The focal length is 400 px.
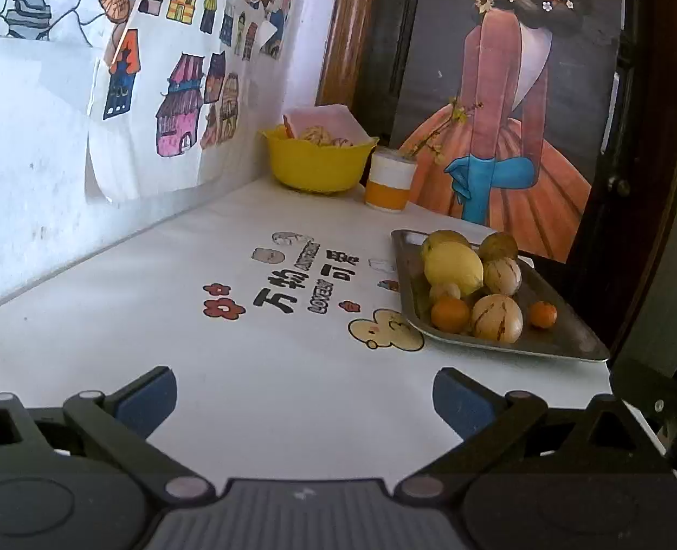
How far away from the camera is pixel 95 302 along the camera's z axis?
0.24 m

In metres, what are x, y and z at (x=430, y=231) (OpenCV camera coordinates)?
(0.151, -0.070, 0.642)

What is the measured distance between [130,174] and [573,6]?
1161mm

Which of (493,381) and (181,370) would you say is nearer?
(181,370)

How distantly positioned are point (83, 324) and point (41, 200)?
0.328 ft

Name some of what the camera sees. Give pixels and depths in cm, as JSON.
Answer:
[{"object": "orange-and-white cup", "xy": [389, 187], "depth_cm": 68.0}, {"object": "metal tray", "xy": [567, 336], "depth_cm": 36.1}, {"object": "yellow lemon", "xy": [453, 267], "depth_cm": 37.6}, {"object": "yellow bowl", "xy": [315, 162], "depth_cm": 63.9}, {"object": "striped round melon", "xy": [497, 318], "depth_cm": 29.8}, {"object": "printed white tabletop", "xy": [247, 330], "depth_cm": 26.1}]

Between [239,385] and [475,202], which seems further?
[475,202]

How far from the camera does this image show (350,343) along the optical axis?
0.905ft

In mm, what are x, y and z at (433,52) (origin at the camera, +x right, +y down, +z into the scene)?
(254, -563, 894)

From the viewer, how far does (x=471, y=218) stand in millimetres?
1041

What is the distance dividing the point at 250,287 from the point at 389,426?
0.17 m

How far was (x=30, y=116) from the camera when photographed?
189 mm

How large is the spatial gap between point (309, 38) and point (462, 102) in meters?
0.43

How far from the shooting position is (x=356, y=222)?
58.4 cm

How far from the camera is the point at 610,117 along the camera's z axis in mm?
878

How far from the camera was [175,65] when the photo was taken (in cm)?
33.1

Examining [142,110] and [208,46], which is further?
[208,46]

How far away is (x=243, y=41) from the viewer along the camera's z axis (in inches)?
19.17
